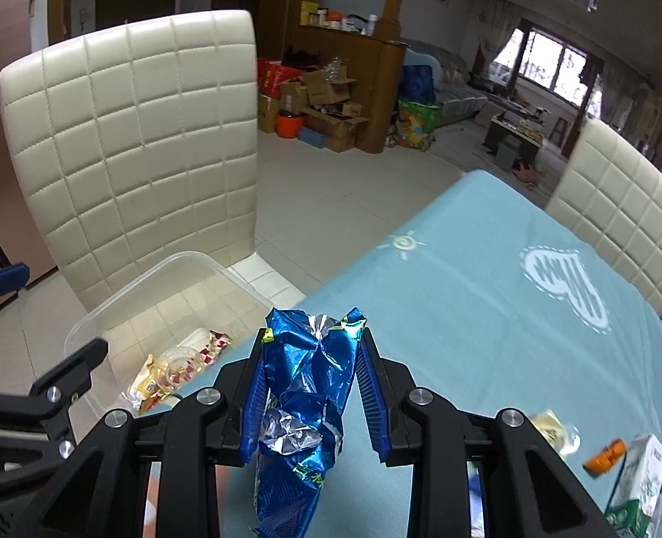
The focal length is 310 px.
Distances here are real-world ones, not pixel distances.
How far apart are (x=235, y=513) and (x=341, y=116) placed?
220.2cm

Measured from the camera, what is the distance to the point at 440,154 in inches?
96.06

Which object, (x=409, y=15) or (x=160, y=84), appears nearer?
(x=160, y=84)

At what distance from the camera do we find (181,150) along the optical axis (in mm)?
407

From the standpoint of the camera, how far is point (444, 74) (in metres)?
3.45

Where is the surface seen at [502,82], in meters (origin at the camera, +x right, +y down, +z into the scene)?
(3.093, -3.259, 4.142)

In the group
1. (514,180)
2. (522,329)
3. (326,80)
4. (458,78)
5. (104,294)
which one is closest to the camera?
(522,329)

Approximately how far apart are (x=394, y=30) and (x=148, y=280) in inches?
84.67

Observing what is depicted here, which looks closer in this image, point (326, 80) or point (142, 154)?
point (142, 154)

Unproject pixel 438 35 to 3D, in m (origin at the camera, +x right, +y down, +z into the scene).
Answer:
(1.646, -3.408, 3.401)

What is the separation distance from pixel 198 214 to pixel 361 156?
1826mm

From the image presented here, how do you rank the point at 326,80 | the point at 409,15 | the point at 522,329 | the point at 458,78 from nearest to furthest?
the point at 522,329
the point at 326,80
the point at 409,15
the point at 458,78

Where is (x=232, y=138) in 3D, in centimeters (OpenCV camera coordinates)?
(-15.7, -21.2, 45.2)

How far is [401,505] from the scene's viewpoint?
0.462ft

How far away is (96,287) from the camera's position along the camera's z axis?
16.01 inches

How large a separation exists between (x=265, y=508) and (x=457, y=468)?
6.8 cm

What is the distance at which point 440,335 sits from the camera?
232 mm

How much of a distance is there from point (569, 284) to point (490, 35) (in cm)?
585.9

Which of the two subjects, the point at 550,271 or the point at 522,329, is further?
the point at 550,271

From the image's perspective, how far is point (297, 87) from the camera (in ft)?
6.23

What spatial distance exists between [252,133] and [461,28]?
553.3 cm

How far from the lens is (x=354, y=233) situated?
1.51 meters

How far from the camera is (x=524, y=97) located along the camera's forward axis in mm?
4073
